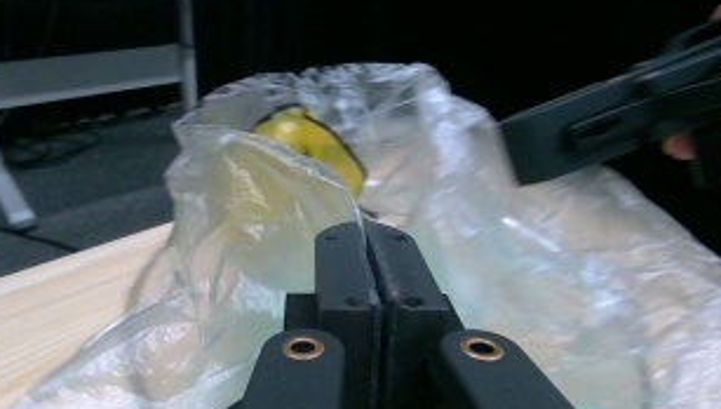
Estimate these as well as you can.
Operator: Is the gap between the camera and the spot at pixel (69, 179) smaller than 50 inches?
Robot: no
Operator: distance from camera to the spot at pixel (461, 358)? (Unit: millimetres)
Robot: Roughly 70 millimetres from the viewpoint.
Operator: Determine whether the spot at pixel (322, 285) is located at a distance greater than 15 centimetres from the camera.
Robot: no
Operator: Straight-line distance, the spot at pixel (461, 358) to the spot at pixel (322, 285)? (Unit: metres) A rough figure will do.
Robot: It's about 0.03 metres.
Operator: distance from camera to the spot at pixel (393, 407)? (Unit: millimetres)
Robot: Estimated at 81 millimetres.
